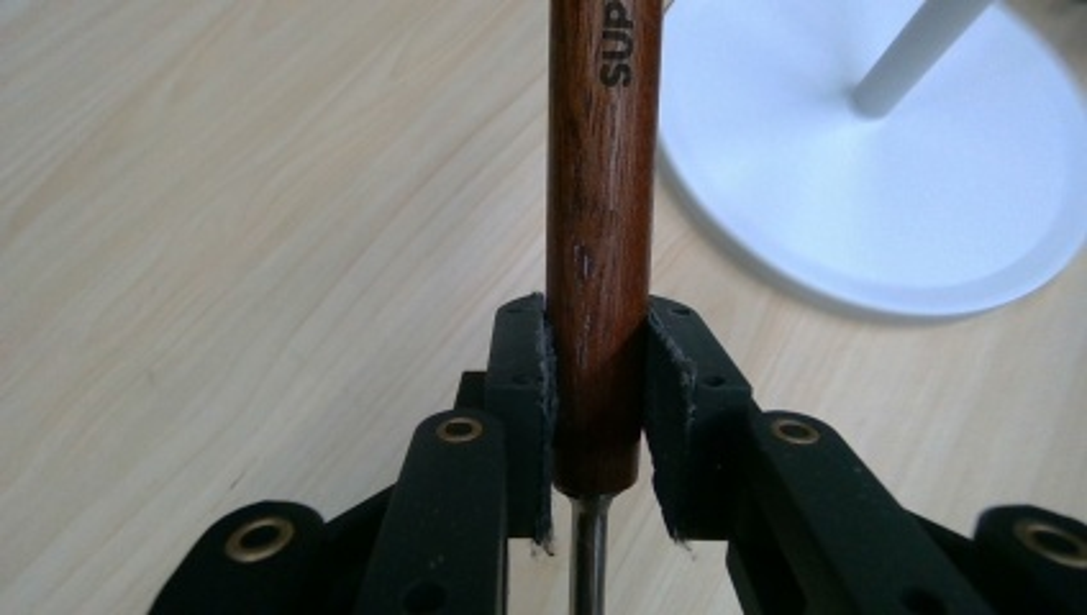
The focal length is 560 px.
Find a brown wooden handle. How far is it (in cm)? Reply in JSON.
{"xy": [606, 32], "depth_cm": 8.3}
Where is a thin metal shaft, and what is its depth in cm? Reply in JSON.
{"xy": [590, 506], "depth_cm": 9.7}
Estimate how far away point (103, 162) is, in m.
0.23
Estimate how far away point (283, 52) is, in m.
0.26
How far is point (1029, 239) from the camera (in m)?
0.24
